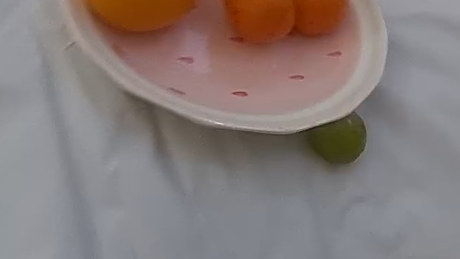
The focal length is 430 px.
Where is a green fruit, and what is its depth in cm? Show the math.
Location: (335, 140)
Edge pixels: (331, 122), (346, 164)
Size in pixels = sqrt((346 - 331)^2 + (164 - 122)^2) = 45 px
Physical size: about 2.4 cm
Distance = focal length * physical size / size in pixels = 430 * 2.4 / 45 = 22.9 cm
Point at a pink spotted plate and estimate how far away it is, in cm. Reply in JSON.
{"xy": [252, 75], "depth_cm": 23.6}
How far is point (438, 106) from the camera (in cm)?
24.3
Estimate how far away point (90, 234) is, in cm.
18.4
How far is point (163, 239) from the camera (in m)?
0.19
